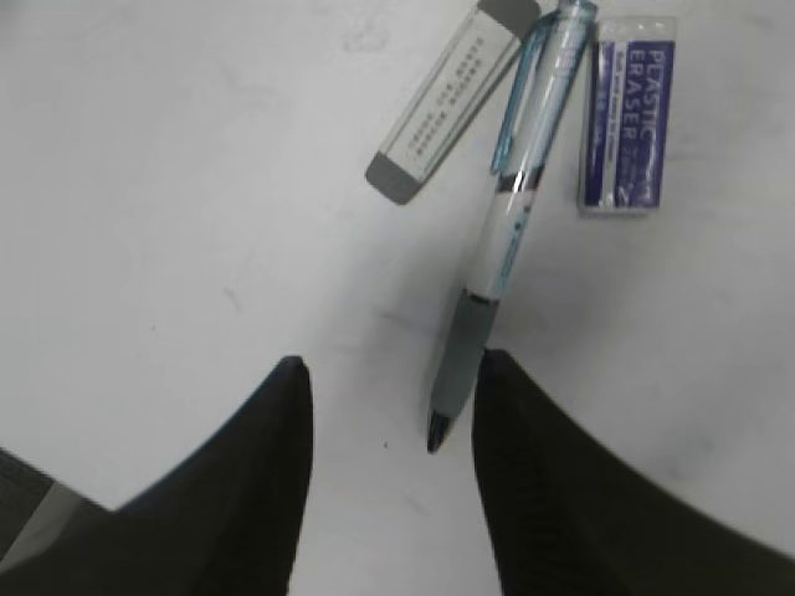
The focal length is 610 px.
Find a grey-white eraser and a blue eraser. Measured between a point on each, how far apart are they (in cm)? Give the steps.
Grey-white eraser: at (446, 104), depth ≈ 16.4 cm
Blue eraser: at (630, 118), depth ≈ 16.1 cm
Offset across the image ≈ 4.8 cm
Depth offset = 16.4 − 16.1 = 0.3 cm
Distance = √(offset across the image² + depth offset²) = √(4.8² + 0.3²) = 4.8 cm
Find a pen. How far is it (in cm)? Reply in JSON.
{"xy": [516, 224], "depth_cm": 17.6}
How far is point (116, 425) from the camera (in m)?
0.21
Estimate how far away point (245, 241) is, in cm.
19.0
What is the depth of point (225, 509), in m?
0.07
